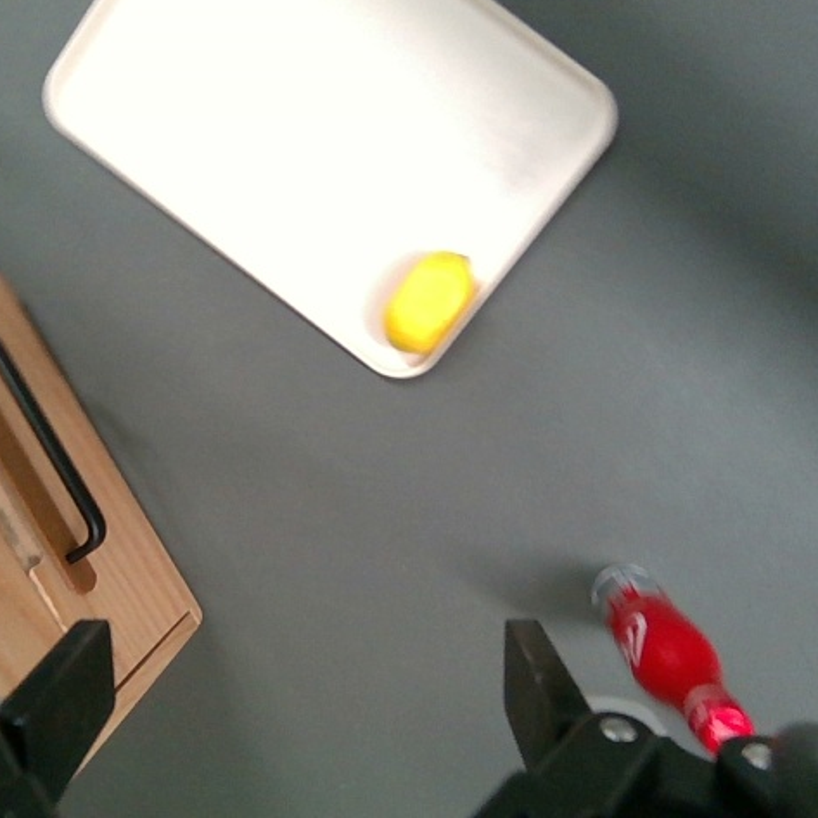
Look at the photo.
Q1. What does the yellow fruit at column 433, row 294 measure across (centimetres)?
A1. Somewhere near 4.9 cm.

Q2. how far apart the red bottle at column 671, row 658 and the yellow fruit at column 433, row 294
Report lengths in centimetres.
A2. Roughly 28.3 cm.

Q3. How much does the yellow fruit at column 433, row 294 measure along its longest side (centimetres)?
A3. It comes to about 8.1 cm.

Q4. Guess how far the red bottle at column 671, row 658 is from the lens. Report lengths in centimetres.
A4. Somewhere near 40.9 cm.

Q5. Depth reading at the yellow fruit at column 433, row 294 (centimetres)?
A5. That's 48.0 cm.

